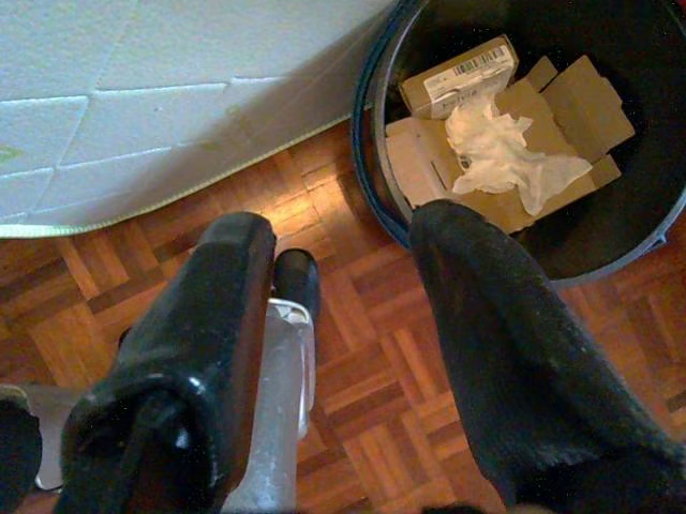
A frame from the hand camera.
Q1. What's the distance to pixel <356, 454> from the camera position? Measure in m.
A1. Roughly 0.649 meters.

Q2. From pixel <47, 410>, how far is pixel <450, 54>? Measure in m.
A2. Roughly 0.492 meters.

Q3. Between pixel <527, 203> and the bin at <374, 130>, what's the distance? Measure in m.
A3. Roughly 0.220 meters.

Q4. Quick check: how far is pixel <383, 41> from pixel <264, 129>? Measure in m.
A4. Roughly 0.186 meters.

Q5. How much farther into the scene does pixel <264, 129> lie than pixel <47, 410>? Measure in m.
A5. Roughly 0.150 meters.

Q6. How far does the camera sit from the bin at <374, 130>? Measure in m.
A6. Roughly 0.338 meters.

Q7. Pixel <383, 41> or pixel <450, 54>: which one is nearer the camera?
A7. Pixel <383, 41>.

